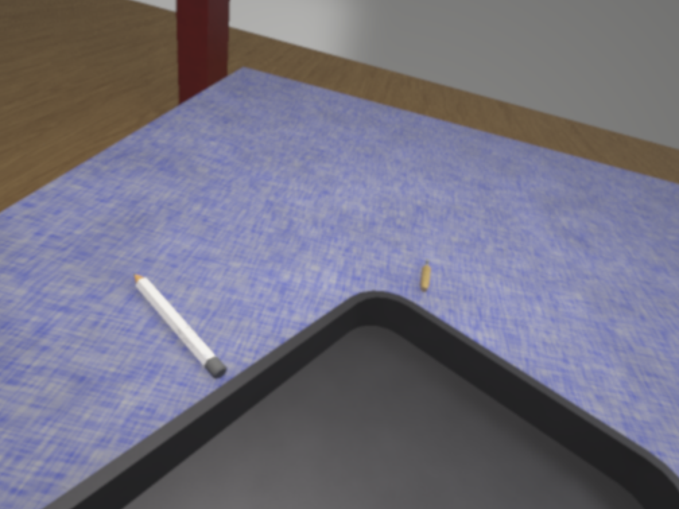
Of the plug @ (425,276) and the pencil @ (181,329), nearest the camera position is the pencil.
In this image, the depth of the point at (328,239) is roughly 14.8 inches.
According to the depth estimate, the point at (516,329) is 12.8 inches from the camera.
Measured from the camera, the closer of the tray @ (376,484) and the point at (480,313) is the tray @ (376,484).
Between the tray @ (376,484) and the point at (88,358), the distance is 6.4 inches.
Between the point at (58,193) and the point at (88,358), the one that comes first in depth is the point at (88,358).
